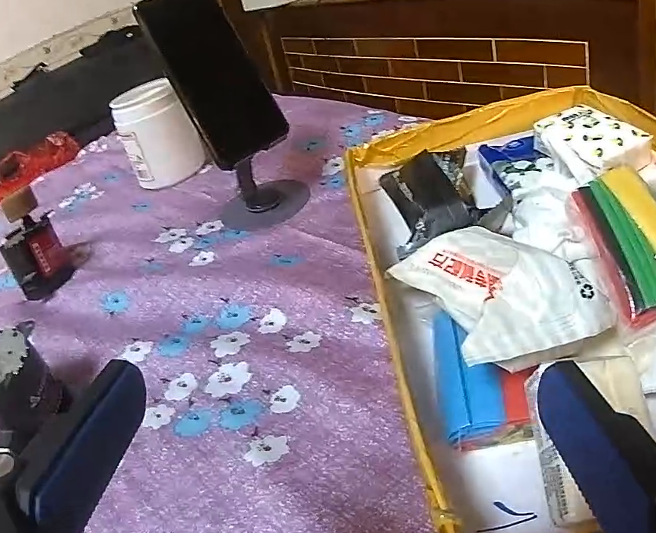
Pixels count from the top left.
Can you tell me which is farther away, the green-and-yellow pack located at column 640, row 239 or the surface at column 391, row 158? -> surface at column 391, row 158
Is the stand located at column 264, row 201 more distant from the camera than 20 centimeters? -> Yes.
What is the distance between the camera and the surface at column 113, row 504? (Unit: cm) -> 19.9
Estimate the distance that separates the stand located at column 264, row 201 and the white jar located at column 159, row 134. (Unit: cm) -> 15.7
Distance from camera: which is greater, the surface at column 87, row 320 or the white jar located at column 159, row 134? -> white jar located at column 159, row 134
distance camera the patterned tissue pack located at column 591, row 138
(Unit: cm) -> 25.8
